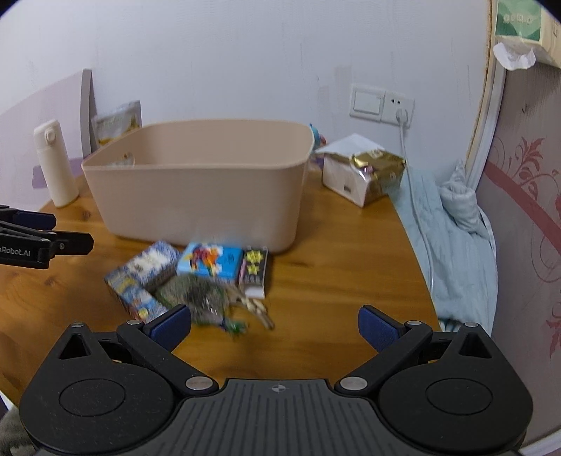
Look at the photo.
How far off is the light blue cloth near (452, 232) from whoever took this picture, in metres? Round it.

0.44 m.

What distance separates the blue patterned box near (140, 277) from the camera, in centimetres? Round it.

The camera is 25 cm from the blue patterned box near (140, 277).

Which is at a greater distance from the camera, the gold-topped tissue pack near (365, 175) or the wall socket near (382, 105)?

The wall socket is the more distant one.

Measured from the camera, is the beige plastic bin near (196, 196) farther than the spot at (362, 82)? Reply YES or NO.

NO.

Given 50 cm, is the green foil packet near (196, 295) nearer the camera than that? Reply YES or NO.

YES.

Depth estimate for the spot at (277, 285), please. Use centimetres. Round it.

Depth: 28 cm.

